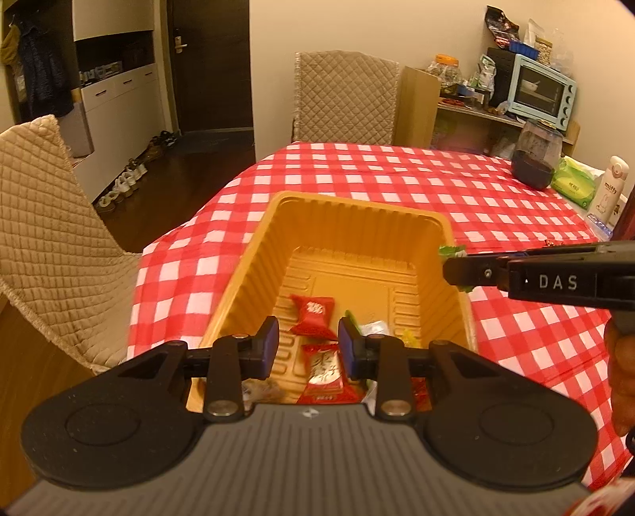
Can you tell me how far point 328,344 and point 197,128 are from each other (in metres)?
3.270

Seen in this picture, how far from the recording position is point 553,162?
1.690 feet

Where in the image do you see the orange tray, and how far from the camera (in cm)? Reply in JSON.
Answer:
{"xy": [349, 216], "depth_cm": 35.3}

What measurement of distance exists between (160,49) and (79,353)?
115.23 inches

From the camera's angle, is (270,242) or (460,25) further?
(460,25)

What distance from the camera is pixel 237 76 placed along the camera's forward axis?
2.524 metres

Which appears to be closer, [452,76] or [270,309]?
[270,309]

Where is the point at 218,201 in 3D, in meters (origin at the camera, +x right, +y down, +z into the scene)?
(-0.150, -0.081, 0.467)

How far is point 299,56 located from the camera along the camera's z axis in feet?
3.225

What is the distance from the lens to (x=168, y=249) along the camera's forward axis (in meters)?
0.382

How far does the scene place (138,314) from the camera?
0.319m

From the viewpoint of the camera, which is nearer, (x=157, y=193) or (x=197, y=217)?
(x=197, y=217)

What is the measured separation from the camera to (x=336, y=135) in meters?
1.197

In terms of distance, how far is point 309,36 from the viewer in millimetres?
1106

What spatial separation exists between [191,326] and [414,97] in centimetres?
129.0

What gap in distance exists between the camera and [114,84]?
1.677m

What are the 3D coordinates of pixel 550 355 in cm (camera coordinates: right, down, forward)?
(29.0, 12.6, 25.0)

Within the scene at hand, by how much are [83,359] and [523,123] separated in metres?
1.839
